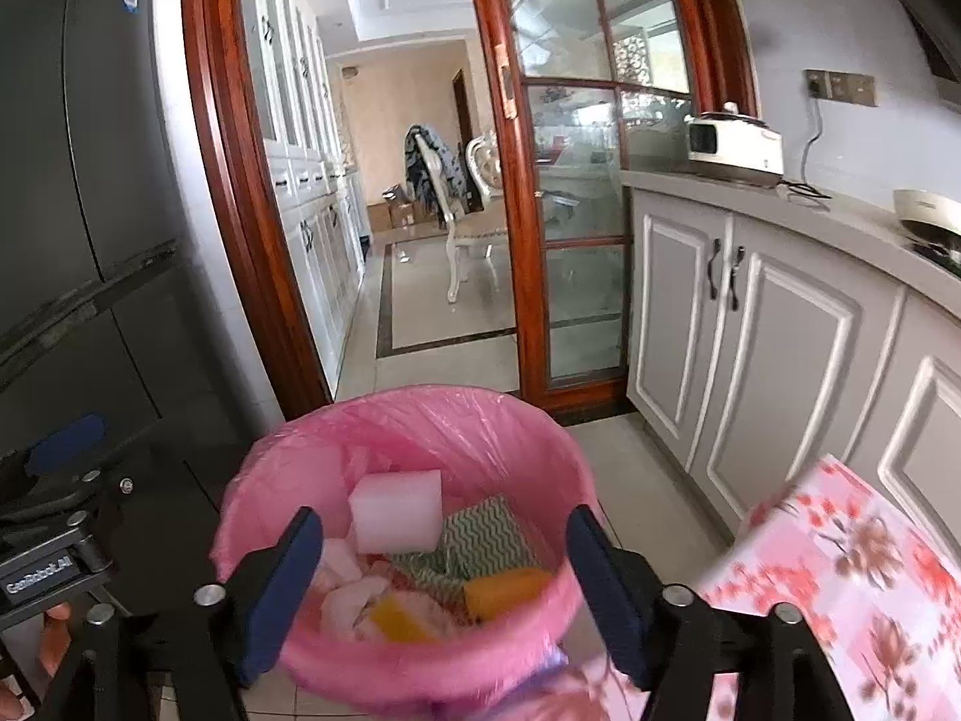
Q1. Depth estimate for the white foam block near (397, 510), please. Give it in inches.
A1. 12.3 in.

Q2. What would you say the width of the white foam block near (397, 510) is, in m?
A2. 0.072 m.

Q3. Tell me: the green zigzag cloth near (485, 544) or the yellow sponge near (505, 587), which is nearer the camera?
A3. The yellow sponge.

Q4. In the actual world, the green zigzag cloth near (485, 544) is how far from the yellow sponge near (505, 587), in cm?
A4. 7.4 cm.

